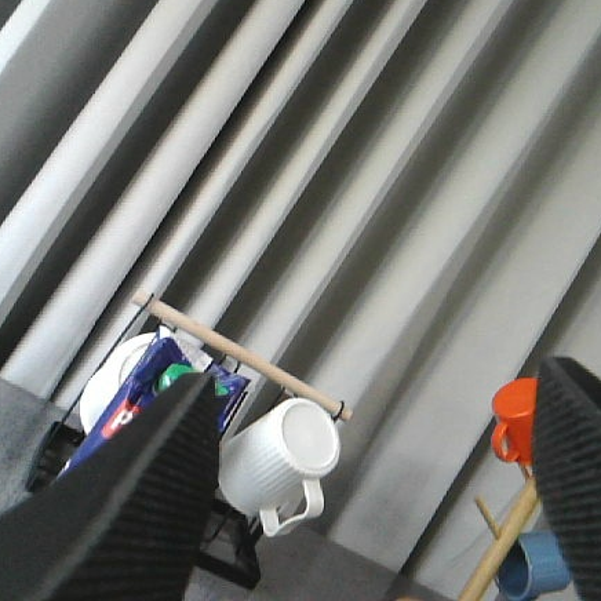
Input: In the robot's view, is the cup wider than 0.051 metres?
Output: Yep
Input: Express, in the camera's frame, the shift needed to bring the cup near (x=274, y=462) to the location of the handle near (x=272, y=525): left/right, up/down, forward/back. Give it in m.
Output: 0.007 metres to the left, 0.066 metres down, 0.027 metres forward
